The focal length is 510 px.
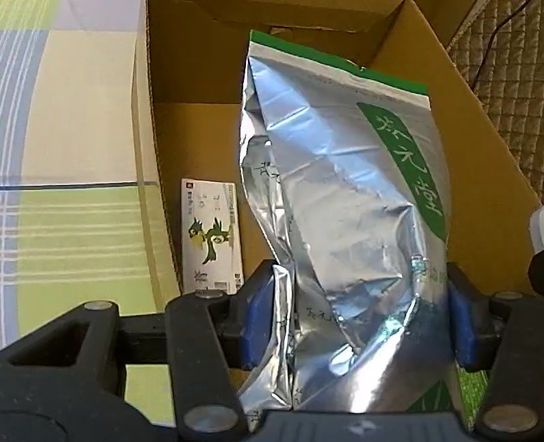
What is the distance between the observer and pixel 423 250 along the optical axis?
0.440 ft

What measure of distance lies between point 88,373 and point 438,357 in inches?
3.54

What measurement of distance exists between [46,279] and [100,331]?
9.98 inches

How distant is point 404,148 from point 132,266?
23.5 centimetres

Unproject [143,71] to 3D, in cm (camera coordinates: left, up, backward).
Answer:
(7.3, 7.9, -26.8)

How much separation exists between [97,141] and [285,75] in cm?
26.0

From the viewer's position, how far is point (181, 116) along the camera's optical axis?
410mm

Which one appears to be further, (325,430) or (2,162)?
(2,162)

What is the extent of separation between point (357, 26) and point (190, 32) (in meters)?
0.132

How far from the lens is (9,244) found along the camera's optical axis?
318mm

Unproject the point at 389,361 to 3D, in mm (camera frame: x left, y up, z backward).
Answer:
(-29, -37, -127)

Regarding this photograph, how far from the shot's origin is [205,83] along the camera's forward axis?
402mm

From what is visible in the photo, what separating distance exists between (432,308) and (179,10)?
0.286 metres

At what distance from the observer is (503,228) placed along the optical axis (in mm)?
304

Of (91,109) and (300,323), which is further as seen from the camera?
(91,109)

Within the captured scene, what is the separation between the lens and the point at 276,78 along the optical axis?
0.161 meters

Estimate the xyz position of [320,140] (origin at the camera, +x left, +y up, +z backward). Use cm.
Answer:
(-1.4, 2.4, -14.9)

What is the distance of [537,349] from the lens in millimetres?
76

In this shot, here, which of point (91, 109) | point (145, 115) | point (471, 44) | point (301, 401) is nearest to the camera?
point (301, 401)

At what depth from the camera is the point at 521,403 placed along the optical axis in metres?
0.063

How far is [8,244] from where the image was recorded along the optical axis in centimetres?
31.9

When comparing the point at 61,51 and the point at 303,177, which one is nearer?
the point at 303,177

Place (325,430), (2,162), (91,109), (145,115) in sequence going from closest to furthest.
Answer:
1. (325,430)
2. (145,115)
3. (2,162)
4. (91,109)
